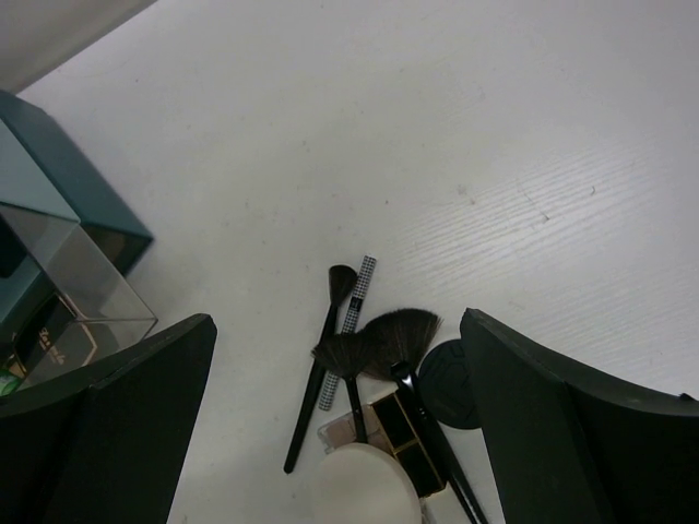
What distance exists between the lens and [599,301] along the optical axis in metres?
0.30

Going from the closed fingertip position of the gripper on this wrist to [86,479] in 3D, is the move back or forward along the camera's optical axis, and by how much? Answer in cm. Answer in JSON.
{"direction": "back", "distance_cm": 7.0}

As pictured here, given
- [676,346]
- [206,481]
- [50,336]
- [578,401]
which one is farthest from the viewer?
[206,481]

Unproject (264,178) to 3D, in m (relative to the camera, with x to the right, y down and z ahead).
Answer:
(-0.079, -0.079, 0.395)

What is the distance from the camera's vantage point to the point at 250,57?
1.369ft

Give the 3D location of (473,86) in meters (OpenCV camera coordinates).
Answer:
(0.099, -0.145, 0.349)

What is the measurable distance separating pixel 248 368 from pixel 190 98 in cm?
27.4

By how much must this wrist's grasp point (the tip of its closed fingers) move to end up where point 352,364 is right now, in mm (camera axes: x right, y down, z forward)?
(6, 57, 186)

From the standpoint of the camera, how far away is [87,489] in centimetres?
7.9

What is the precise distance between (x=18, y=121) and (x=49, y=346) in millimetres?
243

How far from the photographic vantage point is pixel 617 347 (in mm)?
295

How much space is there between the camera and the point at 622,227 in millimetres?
304

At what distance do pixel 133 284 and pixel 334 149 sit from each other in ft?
0.78

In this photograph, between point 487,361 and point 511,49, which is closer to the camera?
point 487,361

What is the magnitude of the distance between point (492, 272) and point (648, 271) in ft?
0.34

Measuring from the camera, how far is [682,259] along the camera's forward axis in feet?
0.95

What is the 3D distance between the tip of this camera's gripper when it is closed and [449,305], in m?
0.20

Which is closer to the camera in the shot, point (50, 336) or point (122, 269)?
point (50, 336)

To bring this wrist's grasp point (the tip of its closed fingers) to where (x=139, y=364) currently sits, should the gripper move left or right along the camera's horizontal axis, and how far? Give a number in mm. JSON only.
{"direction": "left", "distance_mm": 43}

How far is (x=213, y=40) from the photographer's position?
433mm

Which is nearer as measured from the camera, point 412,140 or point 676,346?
point 676,346

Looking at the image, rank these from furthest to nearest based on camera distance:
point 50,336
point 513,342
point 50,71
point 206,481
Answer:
1. point 50,71
2. point 206,481
3. point 50,336
4. point 513,342

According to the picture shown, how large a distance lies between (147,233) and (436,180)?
280 mm

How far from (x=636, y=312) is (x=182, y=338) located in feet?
0.98

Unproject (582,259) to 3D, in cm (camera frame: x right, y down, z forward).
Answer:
(16.6, -0.4, 30.9)

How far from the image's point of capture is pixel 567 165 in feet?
1.05

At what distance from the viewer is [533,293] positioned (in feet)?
1.04
